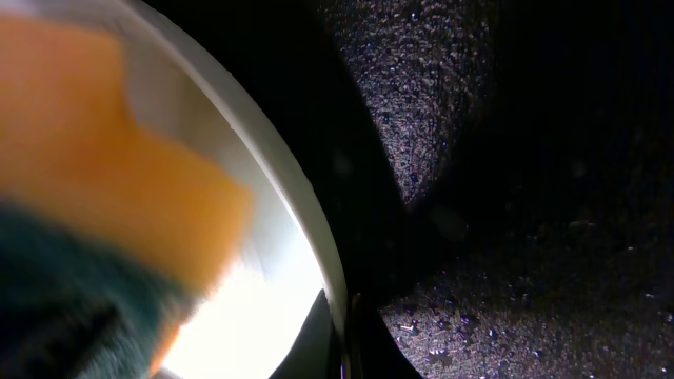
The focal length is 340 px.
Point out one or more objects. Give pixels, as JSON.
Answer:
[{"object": "sponge", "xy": [106, 158]}]

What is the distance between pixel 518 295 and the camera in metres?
0.078

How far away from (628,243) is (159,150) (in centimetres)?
11.8

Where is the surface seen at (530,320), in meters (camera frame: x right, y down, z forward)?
(0.046, 0.031, 0.080)

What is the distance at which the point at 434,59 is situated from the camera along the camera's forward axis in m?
0.065

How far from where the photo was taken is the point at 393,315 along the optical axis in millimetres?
96

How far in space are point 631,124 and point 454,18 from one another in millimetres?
35

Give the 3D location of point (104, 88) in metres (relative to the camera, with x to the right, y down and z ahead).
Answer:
(-0.069, -0.030, 0.102)

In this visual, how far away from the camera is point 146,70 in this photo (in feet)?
0.308

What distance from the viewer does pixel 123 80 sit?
0.322ft

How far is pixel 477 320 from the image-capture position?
0.085 metres

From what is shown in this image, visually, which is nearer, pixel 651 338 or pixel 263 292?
pixel 651 338

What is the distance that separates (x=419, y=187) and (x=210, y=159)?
6.0cm

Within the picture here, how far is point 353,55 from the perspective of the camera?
0.071 metres

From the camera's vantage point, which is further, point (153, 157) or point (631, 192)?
point (153, 157)

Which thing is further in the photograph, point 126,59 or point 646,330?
point 126,59

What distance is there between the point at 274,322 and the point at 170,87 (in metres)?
0.081

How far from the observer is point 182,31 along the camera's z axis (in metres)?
0.088
